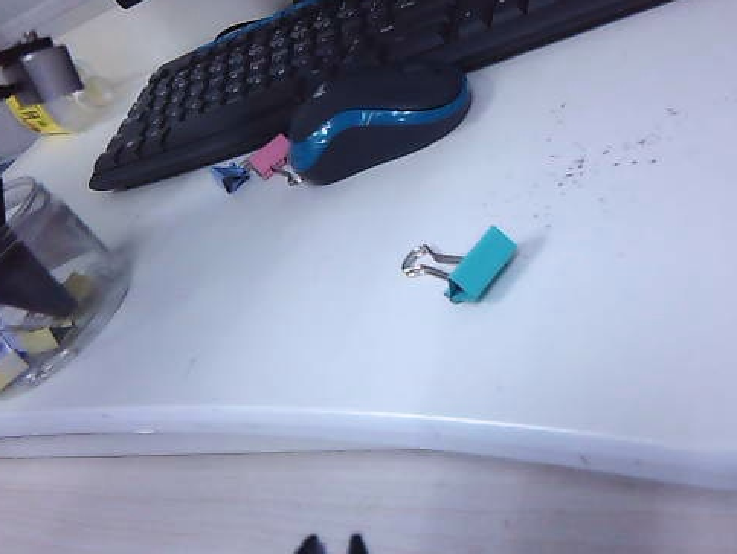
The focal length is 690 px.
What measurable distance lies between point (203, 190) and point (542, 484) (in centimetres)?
29.4

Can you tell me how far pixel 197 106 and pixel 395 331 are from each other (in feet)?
0.99

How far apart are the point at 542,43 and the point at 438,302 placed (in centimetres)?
17.3

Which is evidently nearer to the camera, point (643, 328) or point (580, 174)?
point (643, 328)

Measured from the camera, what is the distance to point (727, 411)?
16.3 cm

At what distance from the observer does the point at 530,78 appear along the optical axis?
13.02 inches

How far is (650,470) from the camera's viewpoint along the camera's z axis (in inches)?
6.76

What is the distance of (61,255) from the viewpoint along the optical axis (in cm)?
35.6

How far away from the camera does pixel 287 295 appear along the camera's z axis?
30.0 cm

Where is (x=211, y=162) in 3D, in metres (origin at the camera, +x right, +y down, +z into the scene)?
(-0.103, -0.075, 0.463)

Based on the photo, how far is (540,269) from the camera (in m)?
0.23

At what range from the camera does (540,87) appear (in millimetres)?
319

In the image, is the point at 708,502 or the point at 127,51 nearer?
the point at 708,502

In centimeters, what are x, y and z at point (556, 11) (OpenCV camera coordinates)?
(9.1, -12.9, 33.3)

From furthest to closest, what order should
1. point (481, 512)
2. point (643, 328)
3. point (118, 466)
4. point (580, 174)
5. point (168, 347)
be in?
1. point (118, 466)
2. point (168, 347)
3. point (580, 174)
4. point (481, 512)
5. point (643, 328)

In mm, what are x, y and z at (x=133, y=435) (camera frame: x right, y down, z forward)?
(-106, 72, 320)

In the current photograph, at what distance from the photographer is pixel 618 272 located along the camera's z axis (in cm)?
21.2

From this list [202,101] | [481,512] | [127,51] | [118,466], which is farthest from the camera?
[127,51]

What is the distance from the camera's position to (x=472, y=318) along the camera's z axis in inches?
9.09

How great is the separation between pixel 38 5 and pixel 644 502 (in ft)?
2.62

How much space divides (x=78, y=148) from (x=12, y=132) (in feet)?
0.99

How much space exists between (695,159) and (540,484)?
121mm

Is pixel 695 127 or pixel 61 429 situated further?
pixel 61 429
